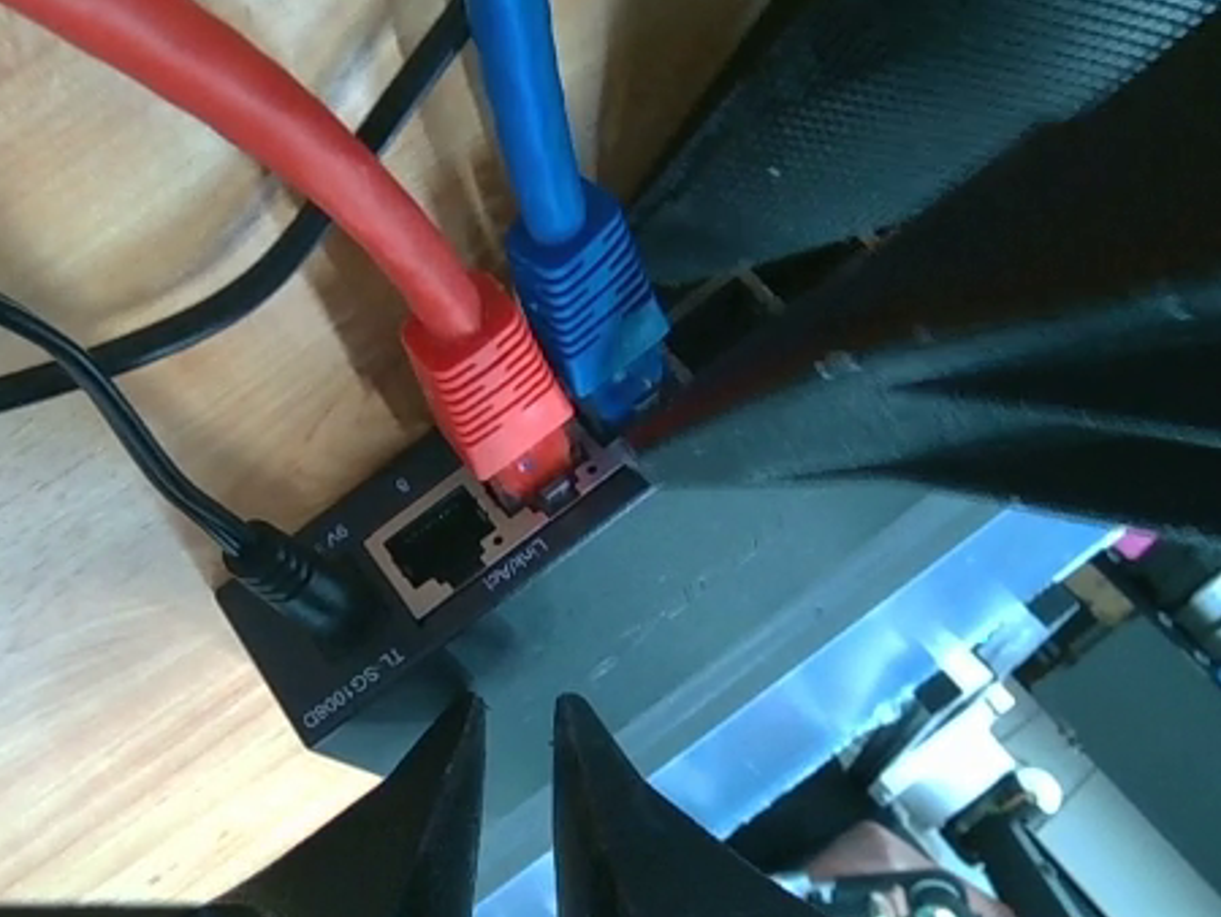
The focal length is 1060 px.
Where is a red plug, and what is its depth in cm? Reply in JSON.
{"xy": [495, 400], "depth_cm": 10.8}
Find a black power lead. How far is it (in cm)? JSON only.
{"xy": [316, 590], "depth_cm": 11.8}
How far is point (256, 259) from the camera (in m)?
0.097
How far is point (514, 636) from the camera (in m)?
0.137
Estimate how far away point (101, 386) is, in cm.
8.6
